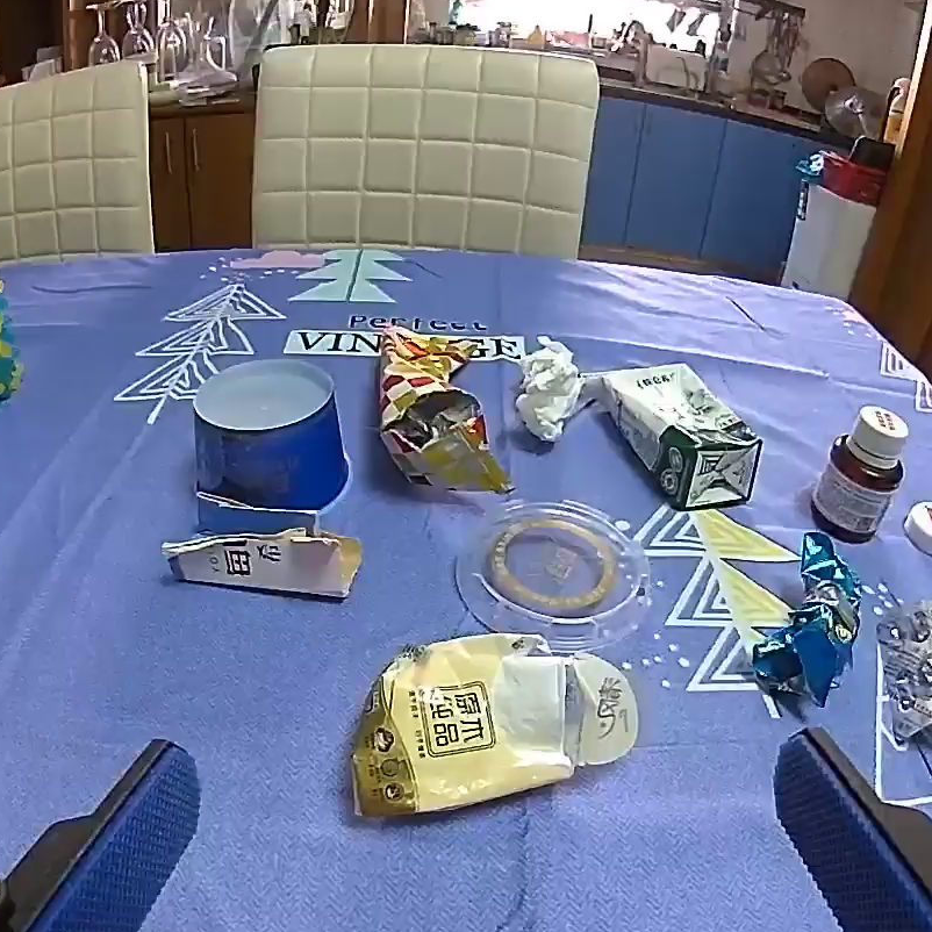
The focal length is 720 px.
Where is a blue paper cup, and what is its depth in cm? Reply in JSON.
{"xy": [267, 435], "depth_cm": 31.7}
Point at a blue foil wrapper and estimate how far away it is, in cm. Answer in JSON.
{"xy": [811, 630], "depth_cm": 27.6}
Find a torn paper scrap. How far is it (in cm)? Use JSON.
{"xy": [264, 563], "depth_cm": 29.9}
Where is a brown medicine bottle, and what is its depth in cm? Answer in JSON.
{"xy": [860, 473], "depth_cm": 34.7}
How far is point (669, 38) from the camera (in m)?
2.802
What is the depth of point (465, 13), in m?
2.743
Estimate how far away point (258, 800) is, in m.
0.233
